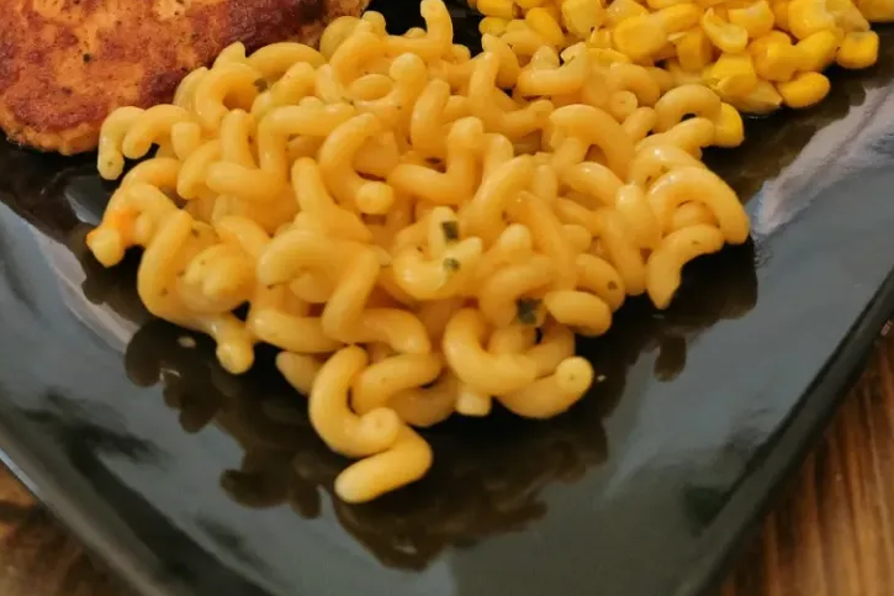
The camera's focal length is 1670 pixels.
For the elbow macaroni pasta, the width is 12 cm.
Along the camera's viewing axis, the elbow macaroni pasta is 32 cm out.
